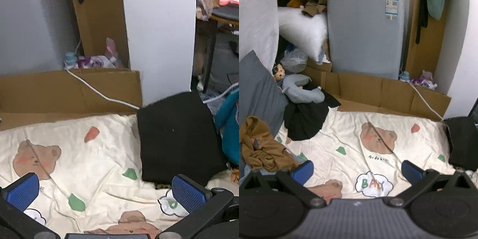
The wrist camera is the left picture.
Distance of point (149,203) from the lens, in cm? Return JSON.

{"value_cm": 61.7}

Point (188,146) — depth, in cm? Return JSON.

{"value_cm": 66.0}

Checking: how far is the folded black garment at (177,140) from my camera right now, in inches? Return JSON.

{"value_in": 26.5}

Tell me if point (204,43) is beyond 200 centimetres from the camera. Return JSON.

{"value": false}

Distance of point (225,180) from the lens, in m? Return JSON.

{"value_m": 0.622}

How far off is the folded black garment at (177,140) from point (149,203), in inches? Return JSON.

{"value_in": 8.6}

